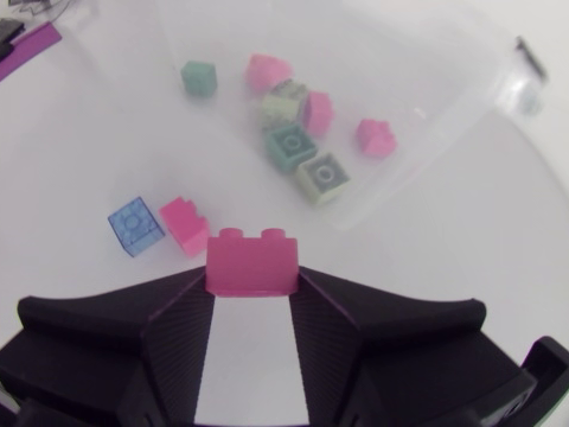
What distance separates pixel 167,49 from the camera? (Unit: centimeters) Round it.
The depth is 30 centimeters.
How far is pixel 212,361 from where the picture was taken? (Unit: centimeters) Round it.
16 centimeters or so.
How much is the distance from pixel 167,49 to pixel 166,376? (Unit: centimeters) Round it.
About 39 centimeters, straight-line.
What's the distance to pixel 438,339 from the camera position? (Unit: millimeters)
Depth: 42 millimeters.
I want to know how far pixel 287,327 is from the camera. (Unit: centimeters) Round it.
Close to 17 centimeters.
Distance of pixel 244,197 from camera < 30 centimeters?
yes
